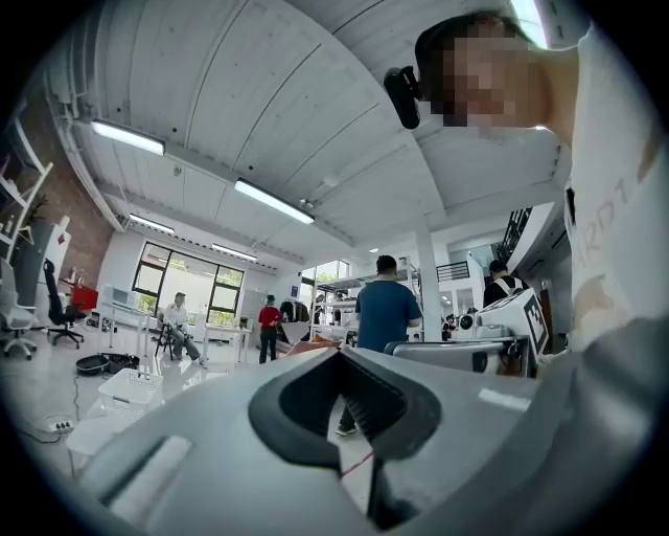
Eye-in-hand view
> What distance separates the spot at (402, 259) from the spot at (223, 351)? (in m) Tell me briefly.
My estimate is 4.59 metres.
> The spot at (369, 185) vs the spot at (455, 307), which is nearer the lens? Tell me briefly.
Pretty sure it's the spot at (369, 185).
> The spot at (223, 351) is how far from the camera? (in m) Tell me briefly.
I'd estimate 3.26 metres.
